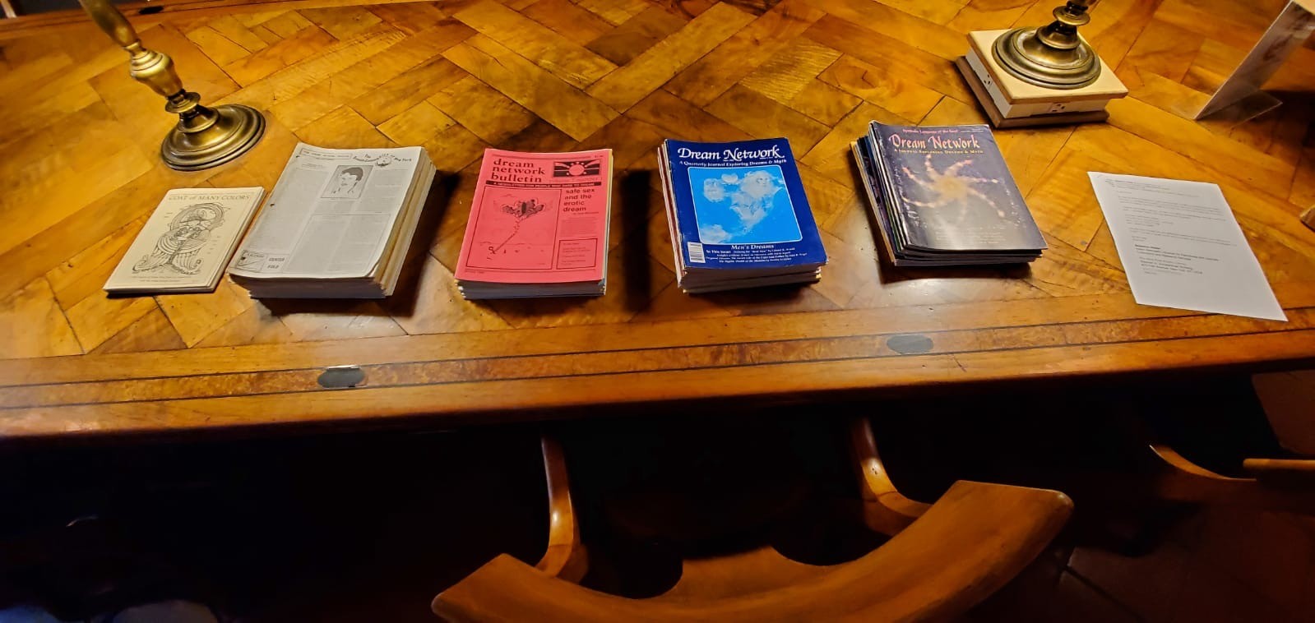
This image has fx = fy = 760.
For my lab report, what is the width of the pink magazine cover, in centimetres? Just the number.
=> 22.4
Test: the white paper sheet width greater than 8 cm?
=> Yes.
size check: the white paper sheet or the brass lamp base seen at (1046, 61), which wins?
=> white paper sheet
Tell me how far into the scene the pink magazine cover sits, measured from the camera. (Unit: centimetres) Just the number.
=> 110.9
